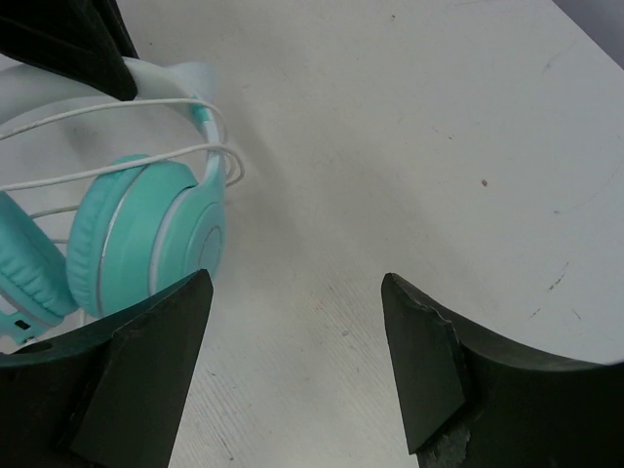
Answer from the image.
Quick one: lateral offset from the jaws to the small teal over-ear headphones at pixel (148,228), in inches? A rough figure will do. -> left by 3 inches
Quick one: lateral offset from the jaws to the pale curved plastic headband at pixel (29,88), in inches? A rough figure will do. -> left by 7 inches
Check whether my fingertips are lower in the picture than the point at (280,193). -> yes
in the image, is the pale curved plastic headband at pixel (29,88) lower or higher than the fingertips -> higher
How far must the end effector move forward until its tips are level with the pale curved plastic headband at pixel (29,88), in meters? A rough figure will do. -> 0.16 meters
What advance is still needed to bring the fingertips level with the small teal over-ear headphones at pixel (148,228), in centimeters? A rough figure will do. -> 3 centimeters
